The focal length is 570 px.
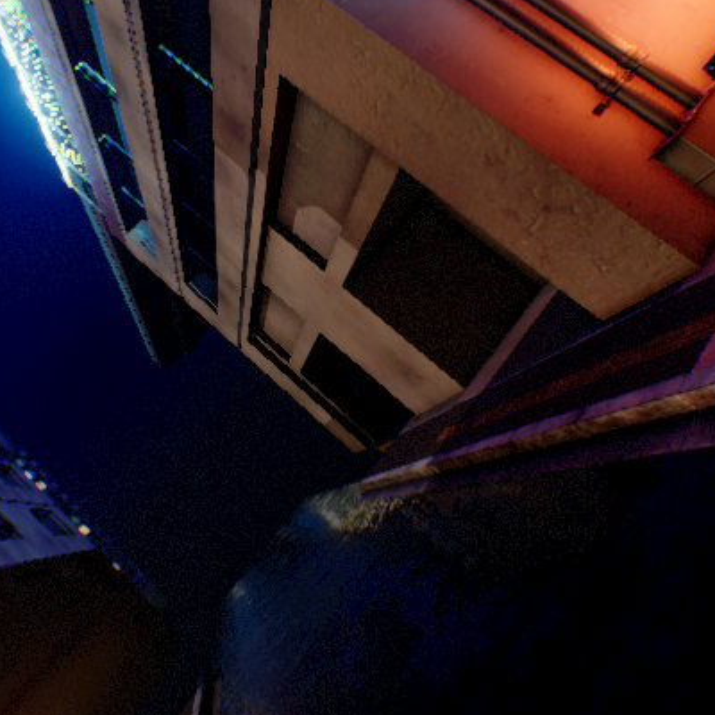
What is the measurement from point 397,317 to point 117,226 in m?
13.0

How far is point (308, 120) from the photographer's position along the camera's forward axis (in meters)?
8.97

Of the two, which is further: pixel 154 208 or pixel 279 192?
pixel 154 208

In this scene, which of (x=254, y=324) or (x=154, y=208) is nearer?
(x=154, y=208)

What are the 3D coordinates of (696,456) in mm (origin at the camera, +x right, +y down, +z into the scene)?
(2242, 632, 4328)

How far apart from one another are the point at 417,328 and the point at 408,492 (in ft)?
11.4

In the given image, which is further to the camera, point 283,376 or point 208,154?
point 283,376

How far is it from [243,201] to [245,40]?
4.21 meters

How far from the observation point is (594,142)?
634 centimetres

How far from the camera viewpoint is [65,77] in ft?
41.5

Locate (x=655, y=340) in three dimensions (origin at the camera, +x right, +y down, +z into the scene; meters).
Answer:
(2.69, -0.20, 5.72)

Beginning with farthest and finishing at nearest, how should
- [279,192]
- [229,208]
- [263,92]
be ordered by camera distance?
[229,208] → [279,192] → [263,92]

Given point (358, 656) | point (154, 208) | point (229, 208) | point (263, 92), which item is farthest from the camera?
point (154, 208)

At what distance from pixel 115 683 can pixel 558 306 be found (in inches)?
725

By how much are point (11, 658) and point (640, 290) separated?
551 inches

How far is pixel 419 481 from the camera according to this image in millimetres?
10563

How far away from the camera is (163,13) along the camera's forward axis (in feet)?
29.5

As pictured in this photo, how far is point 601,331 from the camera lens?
23.9ft

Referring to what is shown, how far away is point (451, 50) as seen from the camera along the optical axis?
6307mm

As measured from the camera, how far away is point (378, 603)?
303 inches

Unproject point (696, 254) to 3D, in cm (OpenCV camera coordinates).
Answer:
(333, -107, 618)

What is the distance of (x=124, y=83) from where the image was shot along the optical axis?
1082cm

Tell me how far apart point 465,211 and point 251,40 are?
3.81 metres
